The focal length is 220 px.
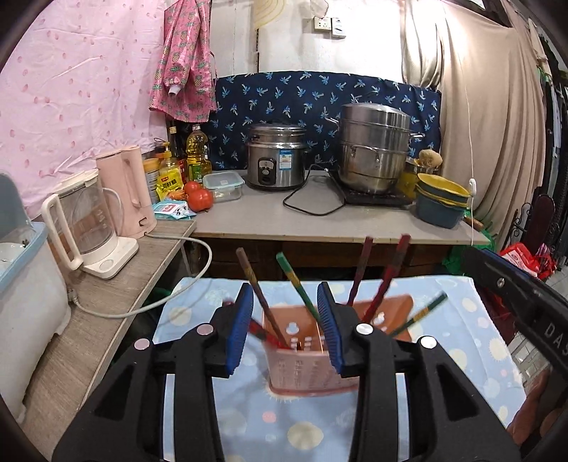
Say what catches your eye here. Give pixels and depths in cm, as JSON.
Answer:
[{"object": "patterned desk cloth", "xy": [462, 320], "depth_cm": 33.0}]

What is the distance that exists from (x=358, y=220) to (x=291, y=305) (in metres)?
0.505

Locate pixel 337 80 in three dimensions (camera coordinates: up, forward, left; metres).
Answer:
(0.717, 0.846, -0.254)

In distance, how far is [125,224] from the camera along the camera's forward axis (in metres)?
0.463

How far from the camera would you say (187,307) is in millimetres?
397

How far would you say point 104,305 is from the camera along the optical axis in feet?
0.966

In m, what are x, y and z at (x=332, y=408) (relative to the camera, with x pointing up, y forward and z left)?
(-0.255, 0.232, -0.069)

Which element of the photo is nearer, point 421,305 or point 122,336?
point 122,336

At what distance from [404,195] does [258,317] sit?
0.720 meters

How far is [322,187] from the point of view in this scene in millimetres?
931

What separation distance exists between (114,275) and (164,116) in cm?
82.0

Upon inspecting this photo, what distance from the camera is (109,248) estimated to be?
0.390 meters

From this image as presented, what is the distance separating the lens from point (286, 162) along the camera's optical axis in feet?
2.621

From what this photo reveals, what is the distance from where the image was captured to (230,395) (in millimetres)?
251

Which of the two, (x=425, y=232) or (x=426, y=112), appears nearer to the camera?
(x=425, y=232)

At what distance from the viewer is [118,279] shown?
36.2 cm

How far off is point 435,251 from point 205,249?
91.4cm

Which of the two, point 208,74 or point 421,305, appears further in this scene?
point 208,74
